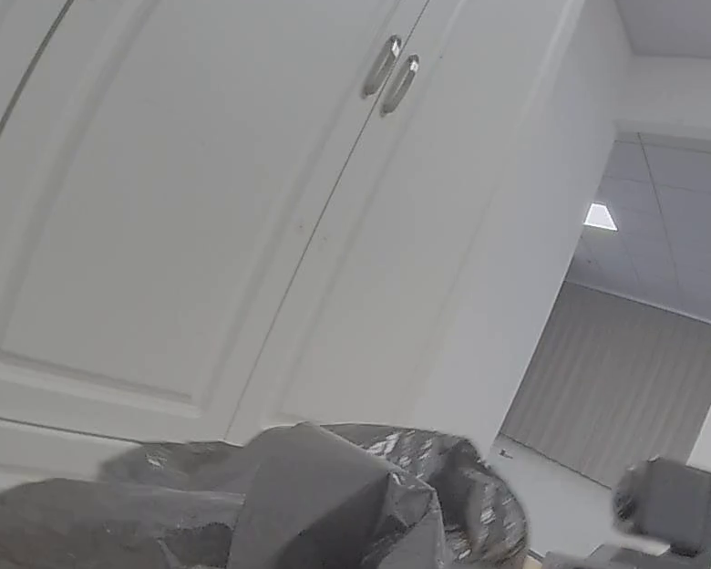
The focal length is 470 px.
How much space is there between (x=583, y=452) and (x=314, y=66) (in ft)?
18.48

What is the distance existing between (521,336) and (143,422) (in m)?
2.12

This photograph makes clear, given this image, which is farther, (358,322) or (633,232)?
(633,232)

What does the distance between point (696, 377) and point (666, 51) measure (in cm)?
380.7

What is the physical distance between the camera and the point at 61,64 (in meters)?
0.41

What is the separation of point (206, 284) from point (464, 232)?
0.51m

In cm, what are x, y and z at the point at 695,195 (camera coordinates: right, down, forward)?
(270.1, -79.6, 328.1)

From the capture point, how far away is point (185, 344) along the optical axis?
0.57 m

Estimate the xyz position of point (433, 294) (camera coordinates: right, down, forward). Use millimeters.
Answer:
(144, 19, 874)

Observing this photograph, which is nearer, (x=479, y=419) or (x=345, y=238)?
(x=345, y=238)

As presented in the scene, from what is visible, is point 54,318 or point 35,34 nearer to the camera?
point 35,34

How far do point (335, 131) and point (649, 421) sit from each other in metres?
5.55

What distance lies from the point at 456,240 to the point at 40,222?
679mm

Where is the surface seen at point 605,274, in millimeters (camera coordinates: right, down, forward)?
(3244, -193, 5715)

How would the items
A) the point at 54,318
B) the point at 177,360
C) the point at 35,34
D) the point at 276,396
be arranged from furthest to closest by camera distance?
the point at 276,396
the point at 177,360
the point at 54,318
the point at 35,34

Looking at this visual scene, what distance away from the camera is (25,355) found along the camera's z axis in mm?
442

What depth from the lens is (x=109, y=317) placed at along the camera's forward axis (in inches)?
19.70

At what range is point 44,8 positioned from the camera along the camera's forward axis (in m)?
0.38

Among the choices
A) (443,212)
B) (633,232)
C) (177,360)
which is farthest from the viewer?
(633,232)

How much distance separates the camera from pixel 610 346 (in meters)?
5.19

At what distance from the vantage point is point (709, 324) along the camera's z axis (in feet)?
15.70

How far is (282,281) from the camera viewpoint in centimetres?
64.9

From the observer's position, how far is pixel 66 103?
16.66 inches
